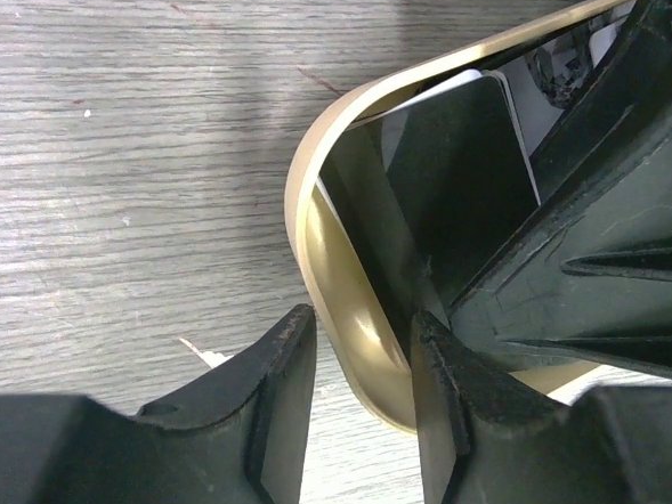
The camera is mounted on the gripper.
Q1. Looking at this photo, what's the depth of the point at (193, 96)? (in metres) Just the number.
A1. 0.14

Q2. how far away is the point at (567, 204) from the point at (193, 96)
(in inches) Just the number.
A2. 4

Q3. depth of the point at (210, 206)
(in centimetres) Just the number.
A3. 15

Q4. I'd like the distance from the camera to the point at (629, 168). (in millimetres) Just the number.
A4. 80

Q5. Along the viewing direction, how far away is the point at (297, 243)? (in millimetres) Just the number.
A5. 114

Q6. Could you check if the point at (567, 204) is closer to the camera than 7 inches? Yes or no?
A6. Yes.

